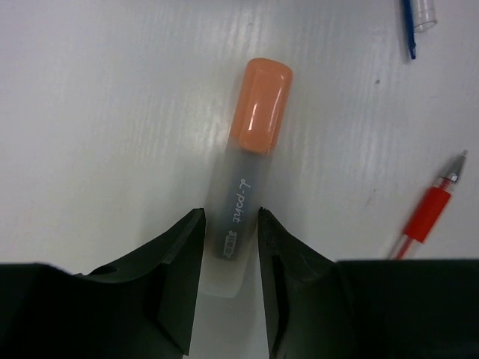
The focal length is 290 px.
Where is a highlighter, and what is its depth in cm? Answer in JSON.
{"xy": [238, 186], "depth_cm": 14.4}
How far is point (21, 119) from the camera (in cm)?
14.7
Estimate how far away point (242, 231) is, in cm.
14.6
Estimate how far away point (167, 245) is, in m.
0.096
